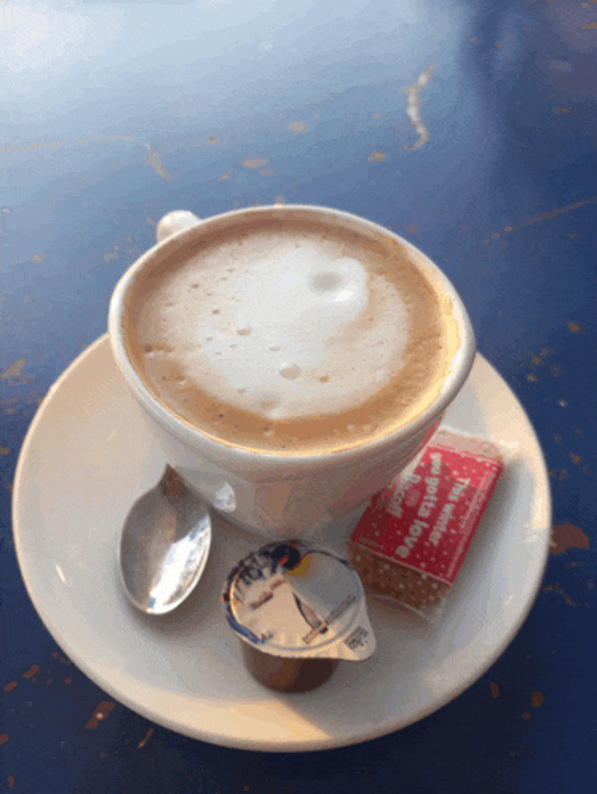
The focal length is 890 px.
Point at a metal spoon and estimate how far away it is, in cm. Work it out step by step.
Location: (163, 546)
Edges: (150, 613), (177, 475)
Size in pixels = √((177 − 150)² + (613 − 475)²) = 141 px
Real size ≈ 4.3 cm
Depth = focal length × real size / size in pixels = 890 × 4.3 / 141 = 27.1 cm
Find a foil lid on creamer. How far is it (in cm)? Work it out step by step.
Location: (299, 603)
Edges: (229, 577), (372, 632)
Size in pixels = √((372 − 229)² + (632 − 577)²) = 153 px
Real size ≈ 4.0 cm
Depth = focal length × real size / size in pixels = 890 × 4.0 / 153 = 23.3 cm
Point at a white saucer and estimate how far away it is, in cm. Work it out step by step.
Location: (197, 638)
Edges: (19, 542), (522, 619)
Size in pixels = √((522 − 19)² + (619 − 542)²) = 509 px
Real size ≈ 14.5 cm
Depth = focal length × real size / size in pixels = 890 × 14.5 / 509 = 25.4 cm
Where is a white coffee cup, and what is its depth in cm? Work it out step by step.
Location: (281, 474)
Edges: (115, 359), (409, 461)
Size in pixels = √((409 − 115)² + (461 − 359)²) = 311 px
Real size ≈ 8.4 cm
Depth = focal length × real size / size in pixels = 890 × 8.4 / 311 = 24.0 cm
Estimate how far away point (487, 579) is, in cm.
25.5
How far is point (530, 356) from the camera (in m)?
0.344
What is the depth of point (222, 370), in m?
0.251
